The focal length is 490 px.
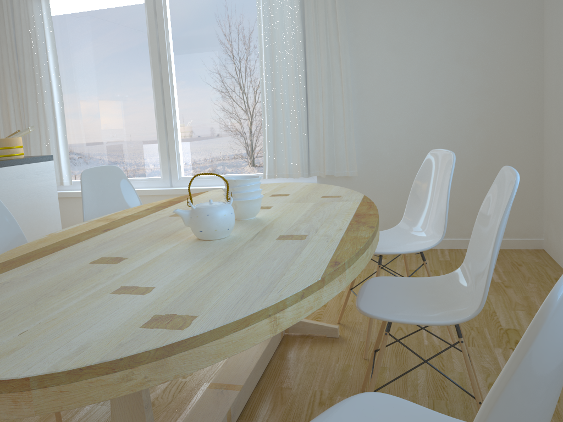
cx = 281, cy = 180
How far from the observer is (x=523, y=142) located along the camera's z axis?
3.61m

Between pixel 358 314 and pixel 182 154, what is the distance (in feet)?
7.81

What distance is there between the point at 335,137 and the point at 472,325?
1853 mm

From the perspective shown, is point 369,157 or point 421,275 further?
point 369,157

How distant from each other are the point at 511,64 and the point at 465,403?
8.61ft

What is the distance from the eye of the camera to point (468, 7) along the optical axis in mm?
3580

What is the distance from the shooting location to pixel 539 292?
2.83 m

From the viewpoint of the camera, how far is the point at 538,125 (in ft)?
11.7

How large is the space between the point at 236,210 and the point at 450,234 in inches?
100.0

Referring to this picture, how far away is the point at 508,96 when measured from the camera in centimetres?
359

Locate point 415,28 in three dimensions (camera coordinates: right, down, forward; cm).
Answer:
(102, -115, 369)

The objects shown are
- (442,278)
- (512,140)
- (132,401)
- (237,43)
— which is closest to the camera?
(132,401)

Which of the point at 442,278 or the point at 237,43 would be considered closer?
the point at 442,278

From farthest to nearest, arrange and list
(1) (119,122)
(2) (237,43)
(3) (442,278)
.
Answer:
(1) (119,122)
(2) (237,43)
(3) (442,278)

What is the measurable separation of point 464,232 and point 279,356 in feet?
7.06

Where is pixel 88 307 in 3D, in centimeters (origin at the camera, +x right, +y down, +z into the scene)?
(-40, 27, 102)

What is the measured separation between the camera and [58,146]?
14.8 feet

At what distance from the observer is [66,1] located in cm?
449

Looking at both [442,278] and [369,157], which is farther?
[369,157]

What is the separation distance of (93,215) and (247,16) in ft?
7.49

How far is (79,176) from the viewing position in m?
4.71

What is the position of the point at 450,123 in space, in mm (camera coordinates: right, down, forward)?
(1288, -435, 3718)

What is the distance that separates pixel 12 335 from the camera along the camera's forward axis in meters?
0.90
